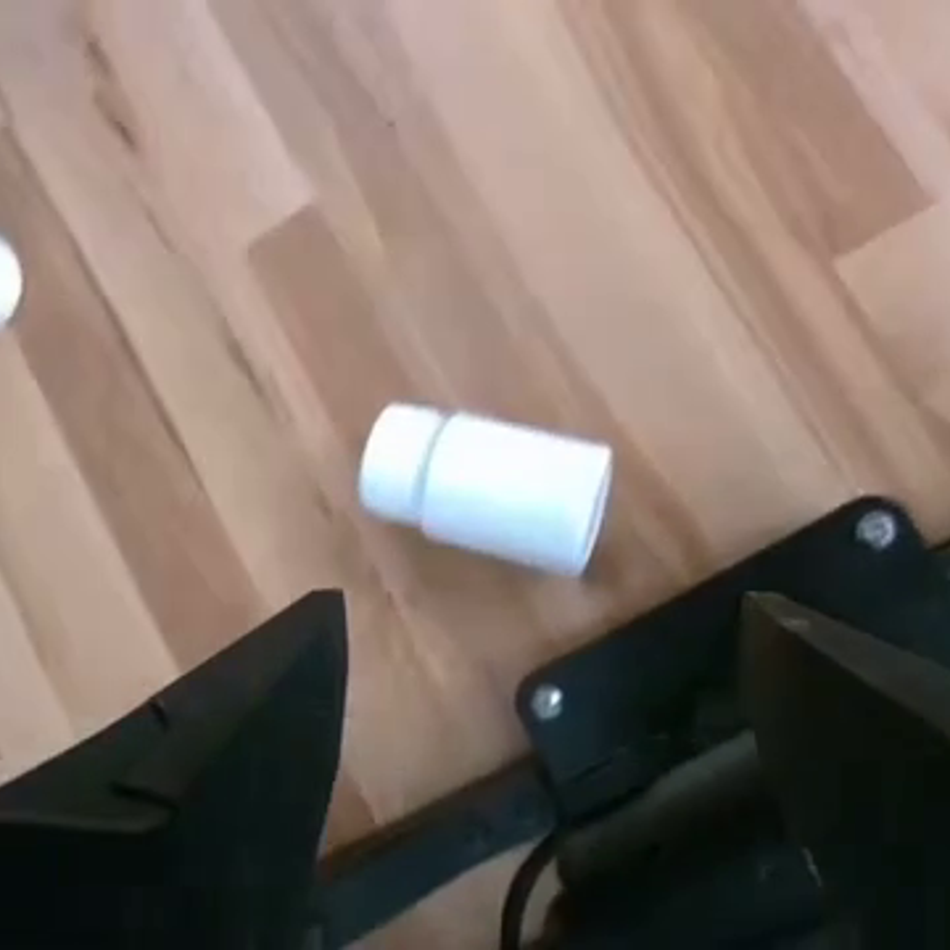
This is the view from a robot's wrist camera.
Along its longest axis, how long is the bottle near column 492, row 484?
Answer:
7.4 cm
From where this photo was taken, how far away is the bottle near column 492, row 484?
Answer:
24.5 cm
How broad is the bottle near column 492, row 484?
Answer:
3.8 cm
